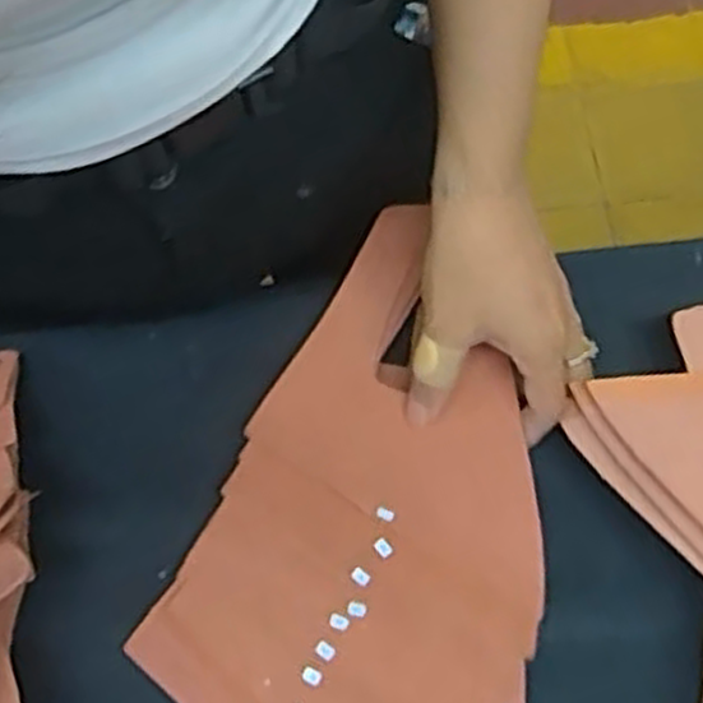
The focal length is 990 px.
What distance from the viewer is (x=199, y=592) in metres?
0.49

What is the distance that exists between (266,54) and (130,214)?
8.9 cm

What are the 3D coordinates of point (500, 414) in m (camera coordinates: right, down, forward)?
(0.072, 0.029, 0.492)

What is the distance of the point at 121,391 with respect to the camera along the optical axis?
0.53m

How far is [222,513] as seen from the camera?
1.611ft

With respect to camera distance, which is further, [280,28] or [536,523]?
[536,523]

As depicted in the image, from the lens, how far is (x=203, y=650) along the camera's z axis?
0.48m

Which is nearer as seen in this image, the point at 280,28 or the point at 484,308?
the point at 280,28

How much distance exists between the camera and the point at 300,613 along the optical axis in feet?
1.56

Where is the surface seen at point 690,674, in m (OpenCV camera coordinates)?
(0.150, 0.140, 0.467)

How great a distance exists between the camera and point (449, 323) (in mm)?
449

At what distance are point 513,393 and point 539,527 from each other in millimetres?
63

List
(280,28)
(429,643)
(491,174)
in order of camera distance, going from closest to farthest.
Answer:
(280,28), (491,174), (429,643)

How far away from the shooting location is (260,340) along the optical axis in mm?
532

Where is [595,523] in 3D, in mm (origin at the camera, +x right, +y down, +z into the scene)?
(114, 79, 485)

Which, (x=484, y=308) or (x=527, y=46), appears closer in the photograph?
(x=527, y=46)

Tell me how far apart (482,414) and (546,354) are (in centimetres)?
5.1

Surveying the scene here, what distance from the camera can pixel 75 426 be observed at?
525 mm

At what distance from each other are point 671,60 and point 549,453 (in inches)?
44.58

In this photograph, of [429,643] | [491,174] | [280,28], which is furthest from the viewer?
[429,643]

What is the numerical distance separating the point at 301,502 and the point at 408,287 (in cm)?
12.5

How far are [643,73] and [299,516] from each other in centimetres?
116.3

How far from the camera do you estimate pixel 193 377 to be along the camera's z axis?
1.736ft
